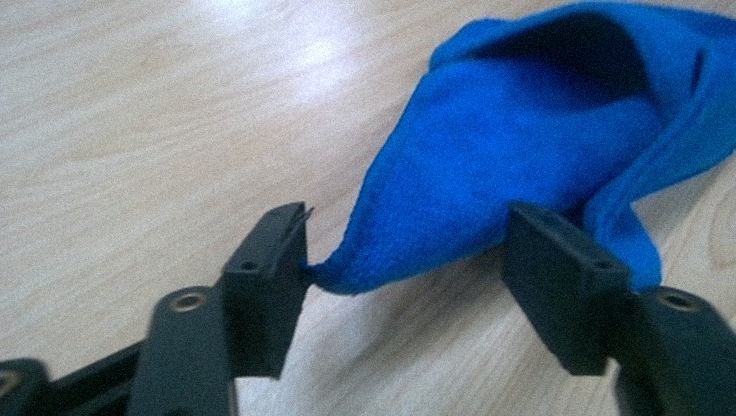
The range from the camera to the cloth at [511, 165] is 14.5 cm.
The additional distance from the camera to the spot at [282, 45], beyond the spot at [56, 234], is 7.5 cm.
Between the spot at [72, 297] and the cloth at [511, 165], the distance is 17.6 cm.
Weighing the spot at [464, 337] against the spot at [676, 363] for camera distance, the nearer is the spot at [676, 363].
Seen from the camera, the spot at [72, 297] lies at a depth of 14.3 cm.
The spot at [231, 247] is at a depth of 15.6 cm.
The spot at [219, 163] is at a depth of 18.0 cm.
